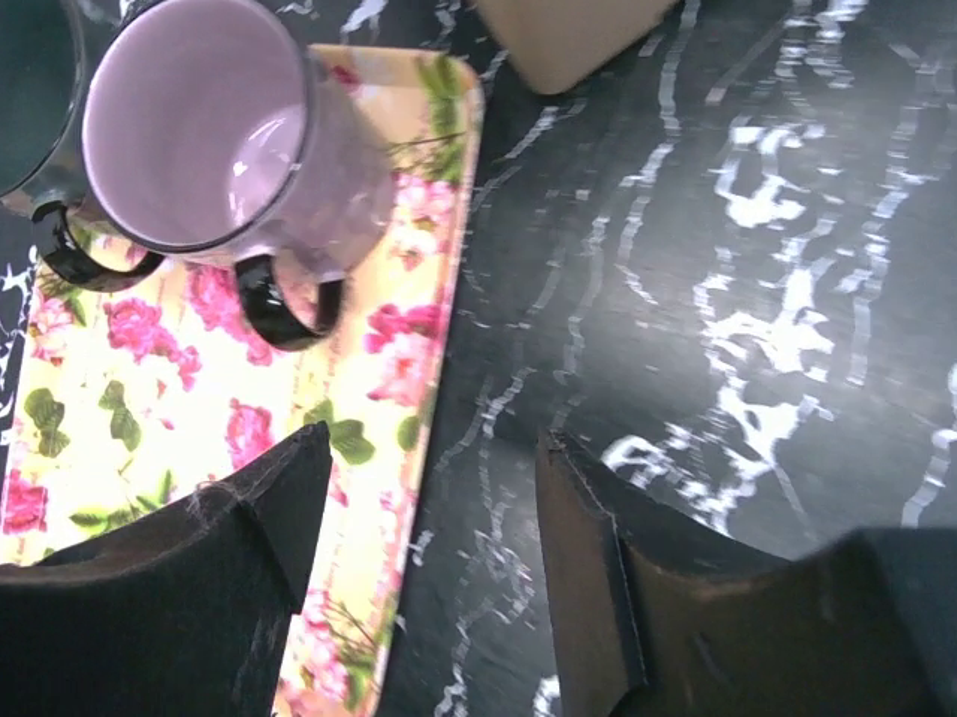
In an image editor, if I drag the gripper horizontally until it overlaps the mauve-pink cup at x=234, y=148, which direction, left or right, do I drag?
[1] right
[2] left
[2] left
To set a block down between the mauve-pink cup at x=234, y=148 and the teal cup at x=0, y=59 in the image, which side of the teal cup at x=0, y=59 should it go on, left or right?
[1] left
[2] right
[2] right
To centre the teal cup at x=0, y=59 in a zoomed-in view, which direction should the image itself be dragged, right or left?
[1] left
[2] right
[2] right
